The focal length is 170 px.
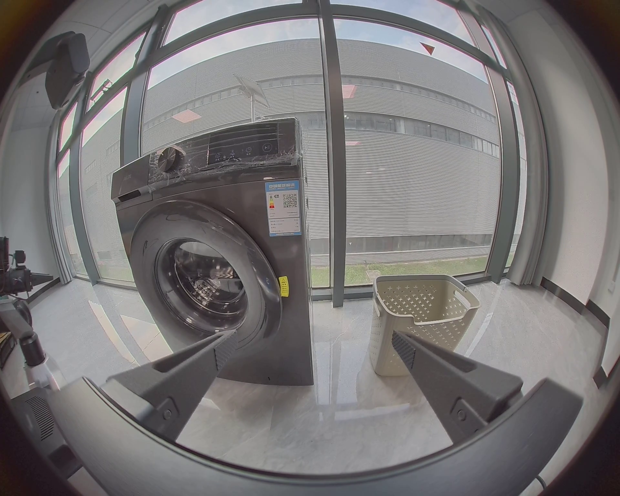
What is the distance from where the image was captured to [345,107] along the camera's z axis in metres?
0.695

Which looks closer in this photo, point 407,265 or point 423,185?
point 423,185

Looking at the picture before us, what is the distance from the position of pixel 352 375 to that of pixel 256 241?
0.634 m

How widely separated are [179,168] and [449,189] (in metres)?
1.302

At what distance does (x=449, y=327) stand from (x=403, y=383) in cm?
28.8

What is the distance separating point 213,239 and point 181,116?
1.129m

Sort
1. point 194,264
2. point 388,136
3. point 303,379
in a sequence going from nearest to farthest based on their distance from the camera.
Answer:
point 194,264, point 303,379, point 388,136

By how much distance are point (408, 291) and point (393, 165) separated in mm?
660

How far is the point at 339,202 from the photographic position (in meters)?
0.804

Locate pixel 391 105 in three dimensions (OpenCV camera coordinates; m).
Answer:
(0.444, -0.776, 0.687)

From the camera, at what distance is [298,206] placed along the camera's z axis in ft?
1.053

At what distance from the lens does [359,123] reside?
2.396 feet

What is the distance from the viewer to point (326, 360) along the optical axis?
2.116 ft

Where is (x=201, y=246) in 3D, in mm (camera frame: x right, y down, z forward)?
(-281, -5, 387)

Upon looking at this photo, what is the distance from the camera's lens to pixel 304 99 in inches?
29.86

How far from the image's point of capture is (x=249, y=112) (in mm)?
778

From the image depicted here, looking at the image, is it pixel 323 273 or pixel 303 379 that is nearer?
pixel 303 379

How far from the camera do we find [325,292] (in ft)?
3.540

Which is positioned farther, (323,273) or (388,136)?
(323,273)

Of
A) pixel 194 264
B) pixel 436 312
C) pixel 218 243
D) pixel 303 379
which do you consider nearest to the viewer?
pixel 218 243

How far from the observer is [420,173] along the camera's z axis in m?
0.819

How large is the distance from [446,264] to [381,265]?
0.553 meters

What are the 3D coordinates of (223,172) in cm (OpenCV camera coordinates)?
(-17.1, -14.8, 29.2)
